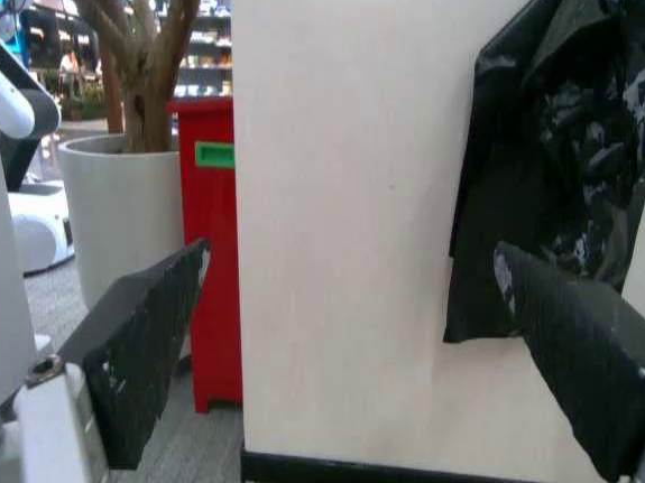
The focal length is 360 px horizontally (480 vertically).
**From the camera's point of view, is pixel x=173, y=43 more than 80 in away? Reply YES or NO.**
NO

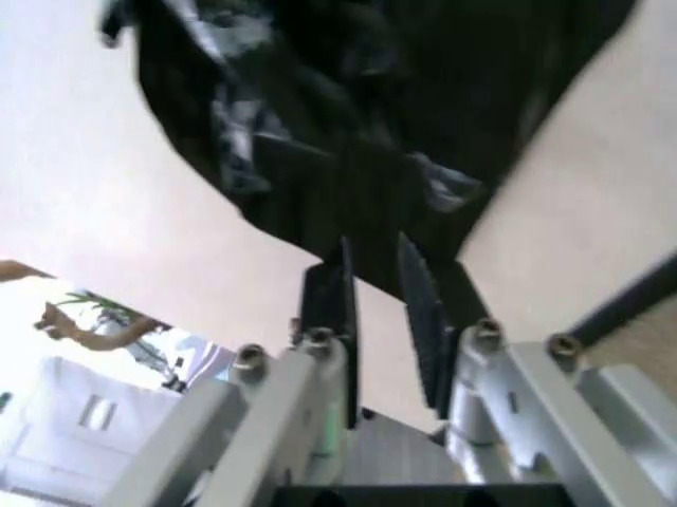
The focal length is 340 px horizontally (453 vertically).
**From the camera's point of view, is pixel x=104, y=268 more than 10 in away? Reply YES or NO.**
YES

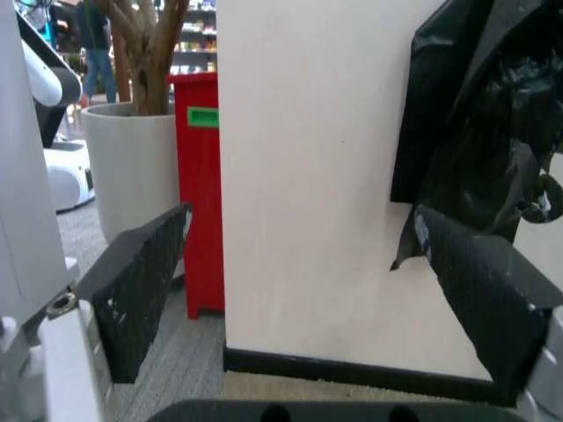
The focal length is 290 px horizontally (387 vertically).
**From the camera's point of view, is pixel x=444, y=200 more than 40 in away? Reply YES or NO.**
NO

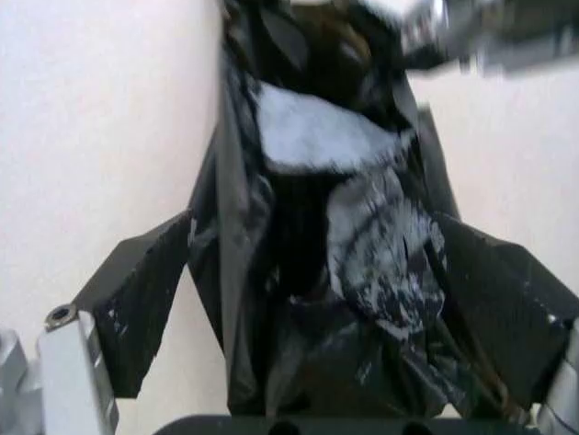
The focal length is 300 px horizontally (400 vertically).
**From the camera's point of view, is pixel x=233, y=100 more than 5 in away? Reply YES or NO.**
YES

